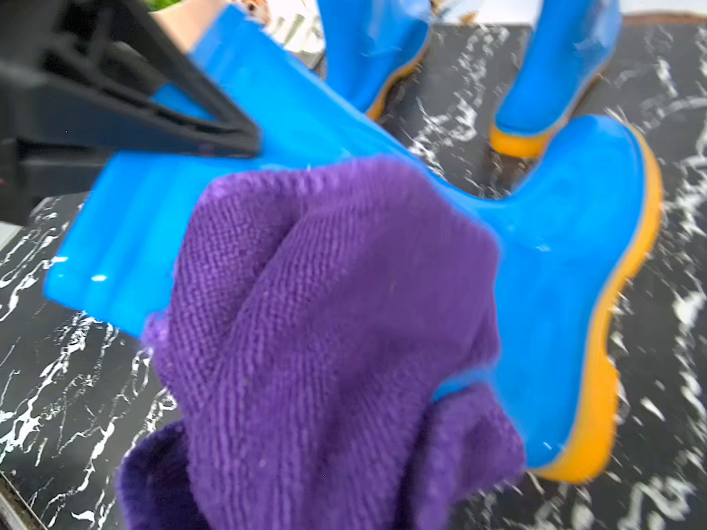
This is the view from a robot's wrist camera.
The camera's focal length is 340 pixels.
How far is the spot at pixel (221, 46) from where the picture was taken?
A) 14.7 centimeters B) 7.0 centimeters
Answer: A) 14.7 centimeters
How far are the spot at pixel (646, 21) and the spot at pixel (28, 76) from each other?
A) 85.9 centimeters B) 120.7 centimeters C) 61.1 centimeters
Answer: C) 61.1 centimeters
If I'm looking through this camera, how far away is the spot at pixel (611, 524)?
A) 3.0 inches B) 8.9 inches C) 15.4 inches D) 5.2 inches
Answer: B) 8.9 inches
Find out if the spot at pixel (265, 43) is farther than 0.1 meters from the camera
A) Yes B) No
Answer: A) Yes
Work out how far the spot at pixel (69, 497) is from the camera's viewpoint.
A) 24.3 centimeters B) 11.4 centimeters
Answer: A) 24.3 centimeters
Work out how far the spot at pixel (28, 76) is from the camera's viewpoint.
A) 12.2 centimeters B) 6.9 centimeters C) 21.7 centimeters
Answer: B) 6.9 centimeters
